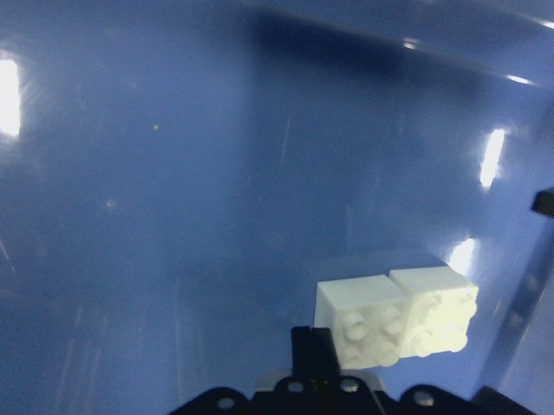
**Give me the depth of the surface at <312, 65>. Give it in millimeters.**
About 137 millimeters.

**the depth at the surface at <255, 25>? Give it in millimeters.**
About 128 millimeters.

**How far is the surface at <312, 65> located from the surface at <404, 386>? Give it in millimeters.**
About 168 millimeters.

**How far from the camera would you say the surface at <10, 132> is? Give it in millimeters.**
About 120 millimeters.

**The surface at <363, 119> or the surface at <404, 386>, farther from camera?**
The surface at <404, 386>.

